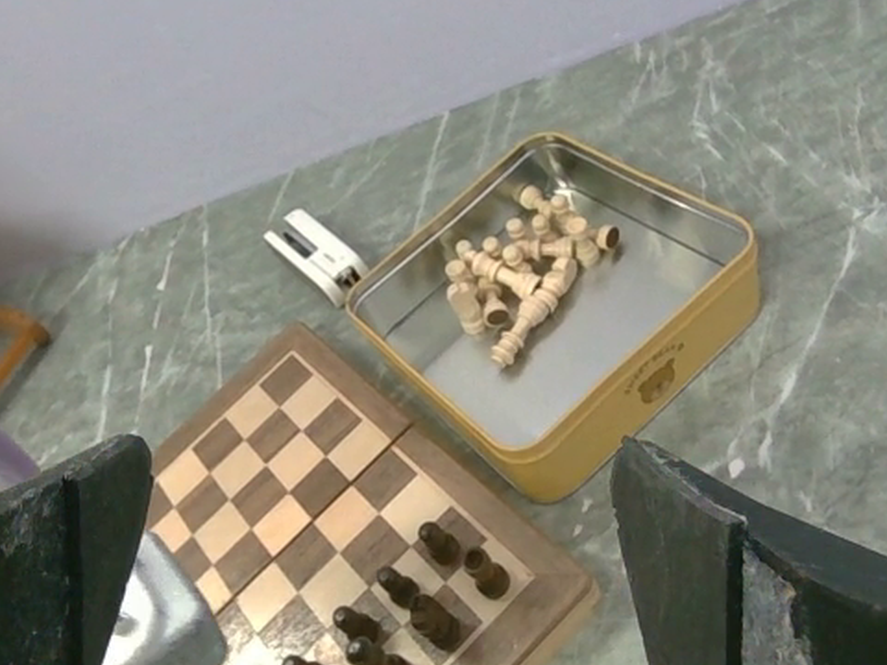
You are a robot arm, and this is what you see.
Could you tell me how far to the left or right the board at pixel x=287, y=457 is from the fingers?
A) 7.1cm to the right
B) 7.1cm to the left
B) 7.1cm to the left
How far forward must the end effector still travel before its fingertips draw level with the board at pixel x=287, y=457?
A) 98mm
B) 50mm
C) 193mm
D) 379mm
C) 193mm
